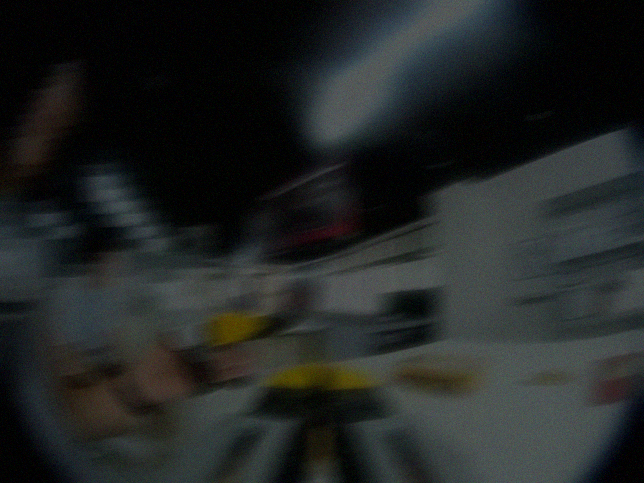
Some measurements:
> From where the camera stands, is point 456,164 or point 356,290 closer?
point 456,164
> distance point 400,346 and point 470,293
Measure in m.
around 1.09 m
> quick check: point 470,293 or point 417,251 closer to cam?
point 470,293
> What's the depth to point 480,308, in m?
around 2.02 m
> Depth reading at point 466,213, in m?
around 2.30 m
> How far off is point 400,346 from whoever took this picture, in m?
around 2.33 m
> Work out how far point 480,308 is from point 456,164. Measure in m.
around 1.92 m
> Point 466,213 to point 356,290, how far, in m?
around 3.34 m
